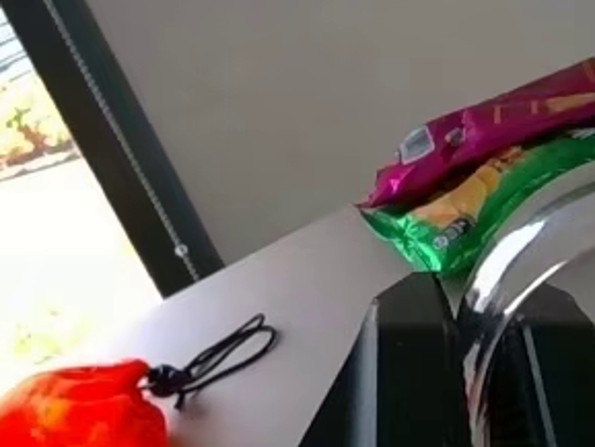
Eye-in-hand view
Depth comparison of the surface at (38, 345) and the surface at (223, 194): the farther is the surface at (38, 345).
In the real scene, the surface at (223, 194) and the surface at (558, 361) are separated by 63 cm, point to point.
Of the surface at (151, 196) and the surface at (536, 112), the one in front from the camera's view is the surface at (536, 112).
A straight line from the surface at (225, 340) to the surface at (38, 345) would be 75 cm long.
